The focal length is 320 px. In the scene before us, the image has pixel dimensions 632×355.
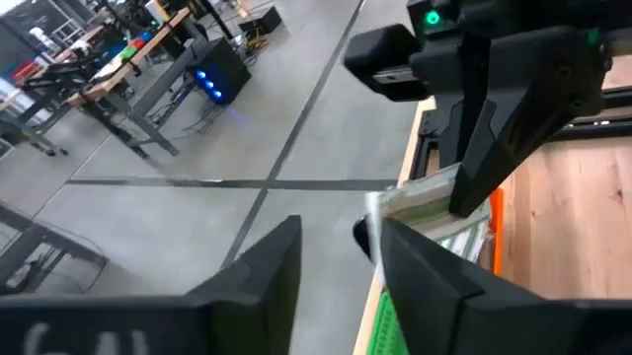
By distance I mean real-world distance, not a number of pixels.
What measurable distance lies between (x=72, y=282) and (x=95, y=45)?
2187mm

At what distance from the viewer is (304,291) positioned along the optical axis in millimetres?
1466

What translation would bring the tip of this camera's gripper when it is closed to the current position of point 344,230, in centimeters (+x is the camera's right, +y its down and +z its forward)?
(11.8, 22.8, 147.2)

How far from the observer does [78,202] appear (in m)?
3.425

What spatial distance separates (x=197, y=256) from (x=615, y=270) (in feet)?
6.571

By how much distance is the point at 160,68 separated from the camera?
3.313m

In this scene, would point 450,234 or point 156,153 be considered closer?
point 450,234

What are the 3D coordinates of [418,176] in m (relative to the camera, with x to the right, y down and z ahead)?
(0.154, -0.006, 0.491)

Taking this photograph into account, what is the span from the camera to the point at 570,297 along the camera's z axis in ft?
1.065

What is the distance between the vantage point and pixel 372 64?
19.6 centimetres

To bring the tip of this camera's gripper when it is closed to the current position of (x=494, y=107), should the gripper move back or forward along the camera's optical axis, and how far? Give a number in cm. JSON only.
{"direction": "forward", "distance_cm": 2.0}

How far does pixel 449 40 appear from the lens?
0.494ft

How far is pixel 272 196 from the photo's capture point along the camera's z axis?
6.578 feet

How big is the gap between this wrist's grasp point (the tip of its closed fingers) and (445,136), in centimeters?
7.2

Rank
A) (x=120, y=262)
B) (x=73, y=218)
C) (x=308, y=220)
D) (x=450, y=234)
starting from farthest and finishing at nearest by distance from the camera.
(x=73, y=218) > (x=120, y=262) > (x=308, y=220) > (x=450, y=234)

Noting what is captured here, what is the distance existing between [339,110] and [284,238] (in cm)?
222.4

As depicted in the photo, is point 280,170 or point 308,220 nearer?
point 308,220

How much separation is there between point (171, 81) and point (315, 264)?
8.099 ft

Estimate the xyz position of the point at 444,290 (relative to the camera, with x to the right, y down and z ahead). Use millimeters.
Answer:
(26, 23, 65)

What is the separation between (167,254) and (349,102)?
1.628 metres

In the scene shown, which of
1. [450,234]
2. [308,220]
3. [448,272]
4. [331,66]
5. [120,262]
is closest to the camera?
[448,272]

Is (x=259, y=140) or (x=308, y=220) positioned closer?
(x=308, y=220)

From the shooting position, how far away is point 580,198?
0.378 meters

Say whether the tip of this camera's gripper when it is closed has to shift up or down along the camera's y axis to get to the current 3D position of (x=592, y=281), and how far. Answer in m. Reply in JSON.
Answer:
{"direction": "down", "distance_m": 0.085}

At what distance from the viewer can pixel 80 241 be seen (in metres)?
2.854

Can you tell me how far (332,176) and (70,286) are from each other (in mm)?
2198

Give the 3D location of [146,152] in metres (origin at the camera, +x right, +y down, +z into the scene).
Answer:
(-1.857, -0.302, 3.445)
